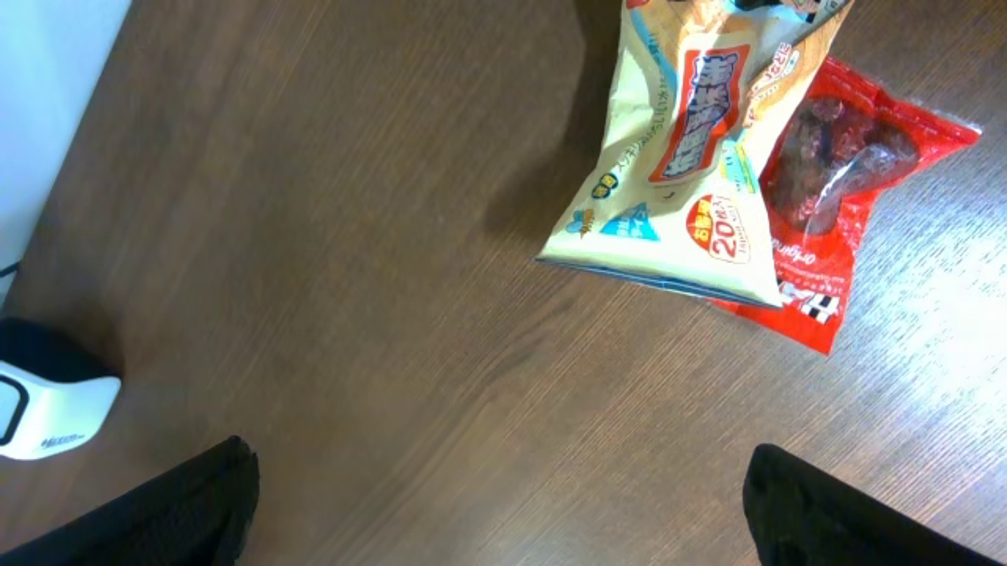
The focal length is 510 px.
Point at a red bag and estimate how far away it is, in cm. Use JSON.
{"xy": [844, 173], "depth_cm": 28.5}
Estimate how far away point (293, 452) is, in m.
0.444
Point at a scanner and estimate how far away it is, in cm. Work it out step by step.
Position in the image: (46, 412)
Edge pixels: (60, 335), (60, 452)
Size in pixels = 452 - 335 = 117 px
Physical size: about 10.4 cm
Depth = focal length * physical size / size in pixels = 510 * 10.4 / 117 = 45.3 cm
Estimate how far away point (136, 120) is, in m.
0.424
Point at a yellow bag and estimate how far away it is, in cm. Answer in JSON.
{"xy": [710, 158], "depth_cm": 26.9}
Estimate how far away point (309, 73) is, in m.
0.387
